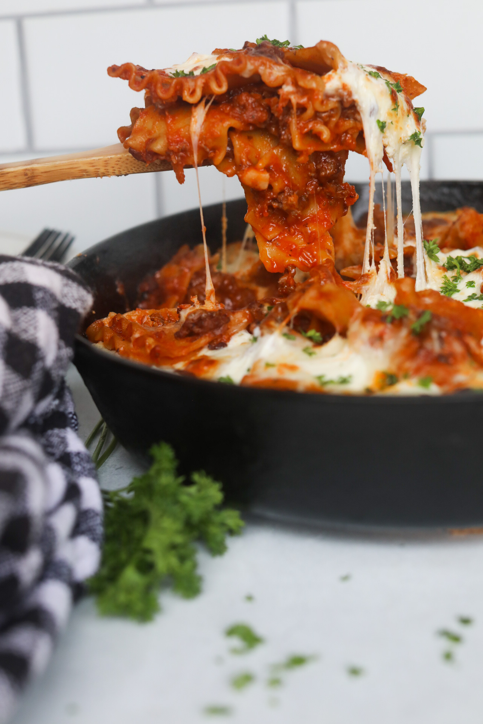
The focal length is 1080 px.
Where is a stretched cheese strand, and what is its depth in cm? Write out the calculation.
Location: (196, 137)
Endpoints: (198, 103), (208, 301)
Apparent span = sqrt((208 - 198)^2 + (301 - 103)^2) = 198 px
Physical span ≈ 7.3 cm
Depth = focal length * physical span / apparent span = 1080 * 7.3 / 198 = 39.8 cm
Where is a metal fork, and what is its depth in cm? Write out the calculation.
Location: (50, 245)
Endpoints: (22, 253), (74, 237)
Apparent span = sqrt((74 - 22)^2 + (253 - 237)^2) = 54 px
Physical span ≈ 2.7 cm
Depth = focal length * physical span / apparent span = 1080 * 2.7 / 54 = 54.0 cm
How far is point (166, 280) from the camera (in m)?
0.48
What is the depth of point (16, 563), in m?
0.31
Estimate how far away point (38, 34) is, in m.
0.55
